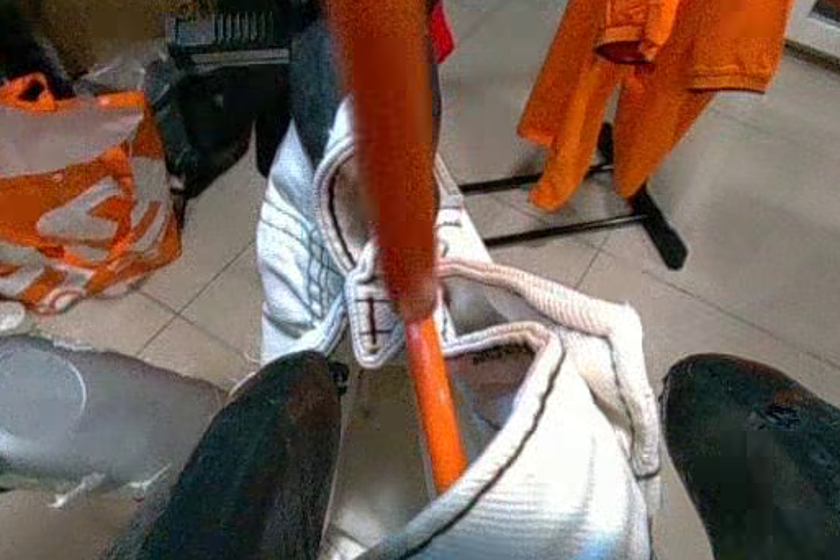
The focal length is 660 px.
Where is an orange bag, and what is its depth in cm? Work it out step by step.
Pixel: (53, 185)
Opposite edges: (22, 79), (79, 296)
Span in pixels = sqrt((79 - 22)^2 + (296 - 79)^2) = 224 px
True span ≈ 32.5 cm
Distance from the camera = focal length * true span / span in pixels = 660 * 32.5 / 224 = 95.8 cm
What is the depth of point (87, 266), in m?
1.023
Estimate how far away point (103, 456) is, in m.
0.366
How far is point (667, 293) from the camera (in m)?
1.134
